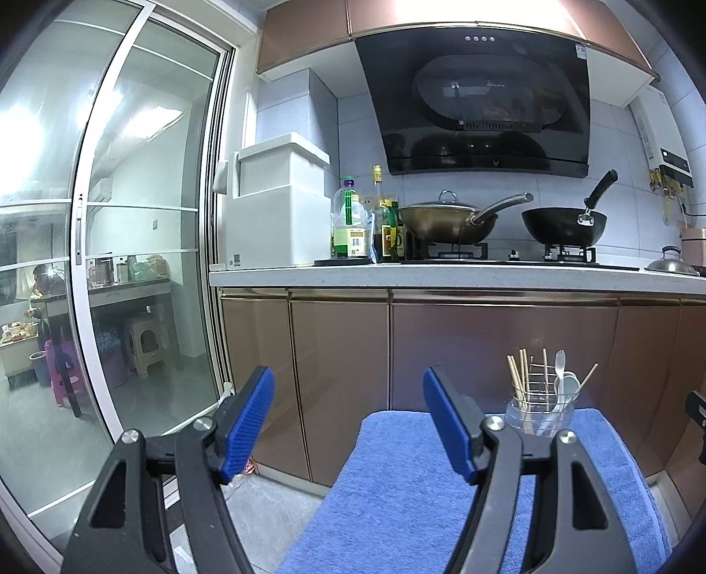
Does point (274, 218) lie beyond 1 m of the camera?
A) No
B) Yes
A) No
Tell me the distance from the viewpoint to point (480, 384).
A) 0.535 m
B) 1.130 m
A) 0.535 m
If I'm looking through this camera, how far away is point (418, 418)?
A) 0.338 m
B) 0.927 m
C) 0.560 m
C) 0.560 m
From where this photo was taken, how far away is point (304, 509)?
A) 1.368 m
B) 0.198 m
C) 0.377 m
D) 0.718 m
D) 0.718 m
